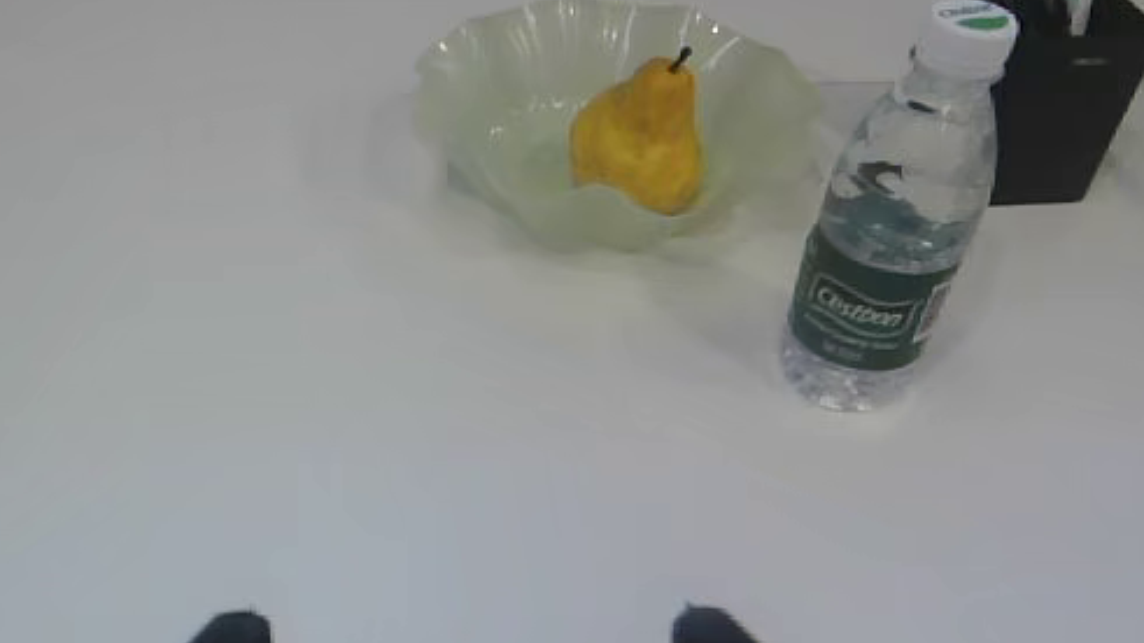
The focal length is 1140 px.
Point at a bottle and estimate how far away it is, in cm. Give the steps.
Pixel: (916, 171)
Edges: (817, 401), (990, 6)
Size in the image = sqrt((990 - 817)^2 + (401 - 6)^2) = 431 px
Real size ≈ 17.6 cm
Distance = focal length * real size / size in the image = 1140 * 17.6 / 431 = 46.6 cm
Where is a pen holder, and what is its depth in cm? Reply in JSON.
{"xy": [1065, 89], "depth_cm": 58.8}
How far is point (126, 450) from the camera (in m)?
0.488
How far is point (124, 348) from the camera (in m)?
0.533
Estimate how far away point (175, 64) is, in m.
0.723
